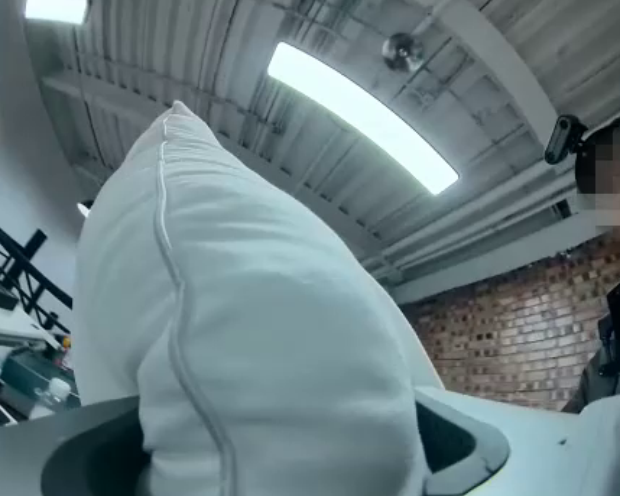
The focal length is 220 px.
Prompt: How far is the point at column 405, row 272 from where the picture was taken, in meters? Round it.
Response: 2.5 metres.

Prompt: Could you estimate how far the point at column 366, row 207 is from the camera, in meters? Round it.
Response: 2.3 metres.

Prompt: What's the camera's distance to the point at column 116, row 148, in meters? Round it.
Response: 2.7 metres.

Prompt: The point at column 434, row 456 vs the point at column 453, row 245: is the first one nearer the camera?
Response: Yes.

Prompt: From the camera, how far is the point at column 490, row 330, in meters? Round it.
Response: 1.3 metres.

